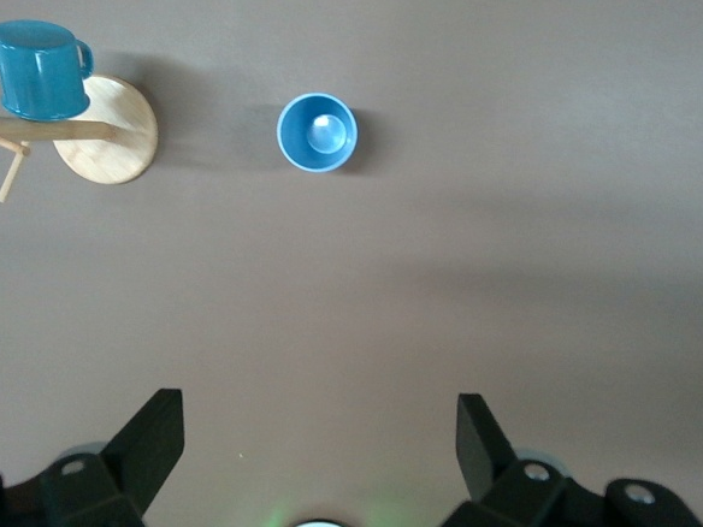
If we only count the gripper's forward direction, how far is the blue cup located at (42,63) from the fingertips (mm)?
269
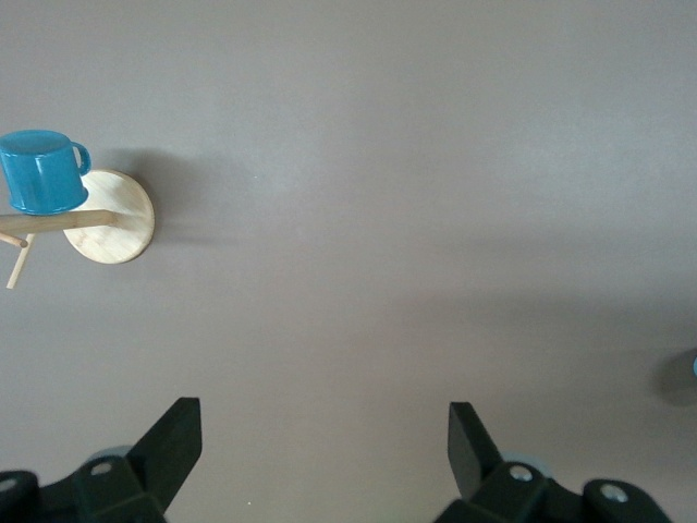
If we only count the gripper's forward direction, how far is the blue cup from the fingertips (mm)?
282
